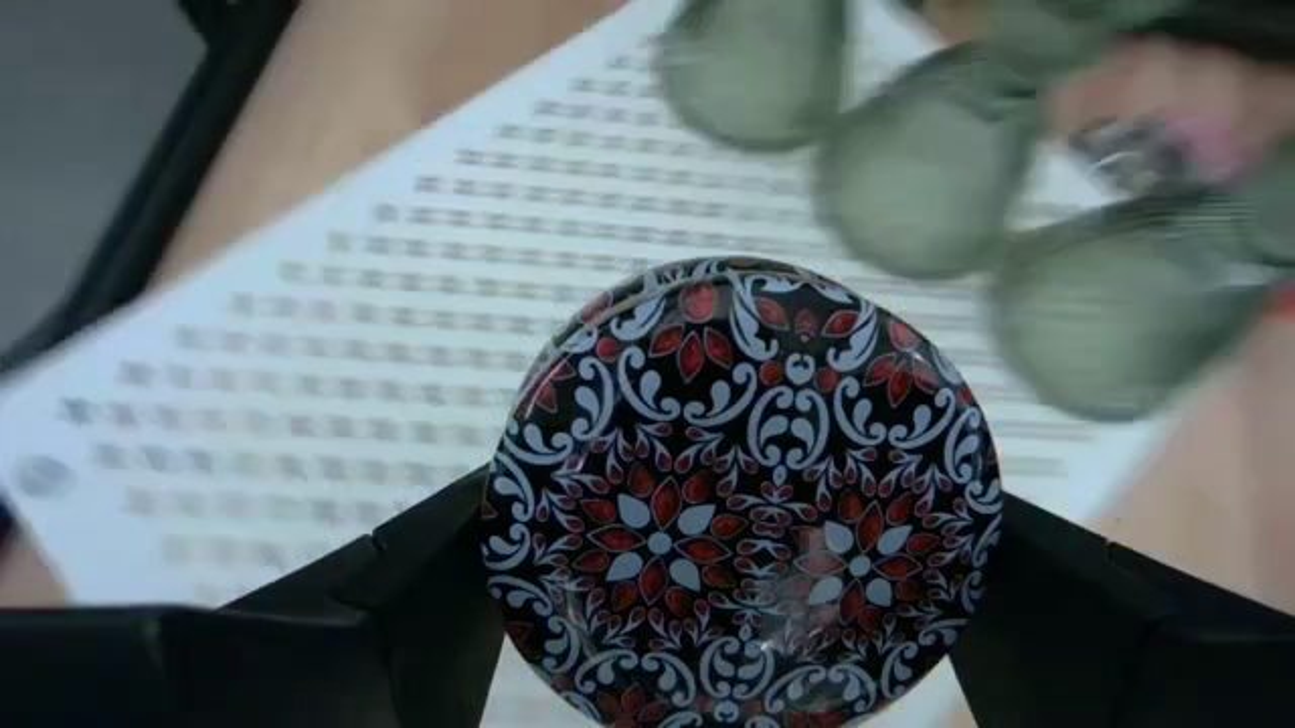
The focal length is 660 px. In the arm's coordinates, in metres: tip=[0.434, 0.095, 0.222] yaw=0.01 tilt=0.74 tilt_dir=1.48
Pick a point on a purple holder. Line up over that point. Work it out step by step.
Purple holder: at (739, 492)
Spot straight below the gripper: (713, 485)
Offset right in the picture ≈ -0.002 m
Offset up in the picture ≈ -0.007 m
Picture right, in the arm's axes = (cos(yaw), sin(yaw)) = (cos(0.01), sin(0.01)) = (1.000, 0.010)
Picture up, in the arm's axes = (-sin(yaw), cos(yaw)) = (-0.010, 1.000)
Move = offset right × picture right + offset up × picture up = -0.002 × (1.000, 0.010) + (-0.007) × (-0.010, 1.000) = (-0.002, -0.007) m
Goal = tip + move = (0.434, 0.095) + (-0.002, -0.007) = (0.432, 0.088) m
Distance to move = √((-0.002)² + (-0.007)²) = 0.007 m
Lined up before moving (within 0.02 m)? 0.007 < 0.02, so yes
